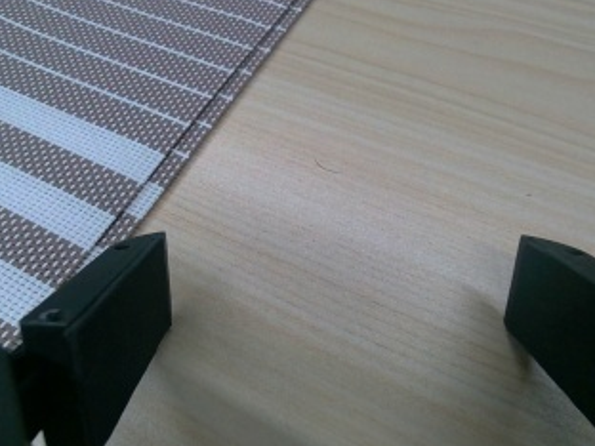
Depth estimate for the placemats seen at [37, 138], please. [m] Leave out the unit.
0.127

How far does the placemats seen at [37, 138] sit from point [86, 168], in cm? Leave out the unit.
2.2

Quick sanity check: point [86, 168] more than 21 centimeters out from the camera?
no

